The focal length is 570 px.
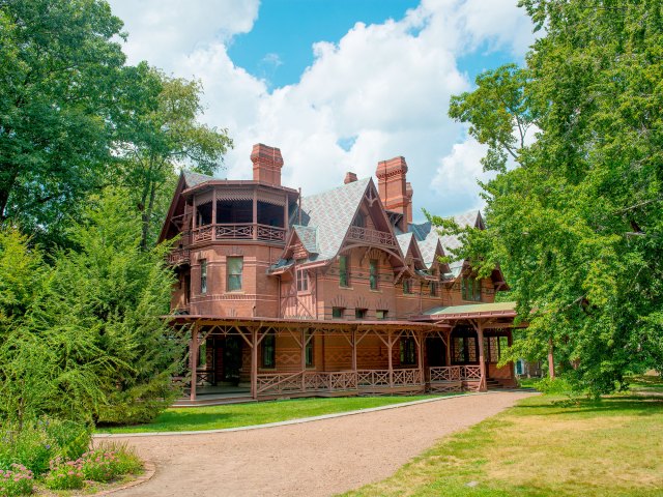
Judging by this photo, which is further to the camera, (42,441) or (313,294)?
(313,294)

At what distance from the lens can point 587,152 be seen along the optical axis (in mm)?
19188

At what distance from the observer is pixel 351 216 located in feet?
92.2

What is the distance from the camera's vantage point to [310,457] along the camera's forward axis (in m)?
10.7

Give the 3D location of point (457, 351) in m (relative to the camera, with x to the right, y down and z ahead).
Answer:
(7.61, 6.23, 34.56)

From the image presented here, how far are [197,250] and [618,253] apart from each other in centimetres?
1963

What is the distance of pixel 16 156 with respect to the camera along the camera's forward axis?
23.5m

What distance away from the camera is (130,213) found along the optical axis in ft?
59.7

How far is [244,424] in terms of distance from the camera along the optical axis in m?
15.3

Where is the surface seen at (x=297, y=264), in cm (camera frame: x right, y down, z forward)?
(-161, 77, 2731)

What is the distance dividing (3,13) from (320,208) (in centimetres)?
1654

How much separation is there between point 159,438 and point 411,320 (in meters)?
19.5

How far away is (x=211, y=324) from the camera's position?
2102cm

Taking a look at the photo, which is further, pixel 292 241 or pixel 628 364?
pixel 292 241

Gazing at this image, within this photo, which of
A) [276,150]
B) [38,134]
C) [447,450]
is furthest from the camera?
[276,150]

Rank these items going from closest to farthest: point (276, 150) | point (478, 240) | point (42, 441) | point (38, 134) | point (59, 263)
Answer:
point (42, 441)
point (59, 263)
point (478, 240)
point (38, 134)
point (276, 150)

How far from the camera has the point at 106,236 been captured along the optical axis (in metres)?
15.5

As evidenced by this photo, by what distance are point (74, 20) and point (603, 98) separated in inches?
927

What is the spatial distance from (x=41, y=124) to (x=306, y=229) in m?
12.6

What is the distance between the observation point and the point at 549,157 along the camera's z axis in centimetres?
1898

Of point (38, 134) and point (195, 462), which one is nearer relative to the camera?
point (195, 462)

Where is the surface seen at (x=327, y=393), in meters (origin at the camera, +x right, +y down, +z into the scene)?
(-0.15, 6.19, 24.30)

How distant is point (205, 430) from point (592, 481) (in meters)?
9.17
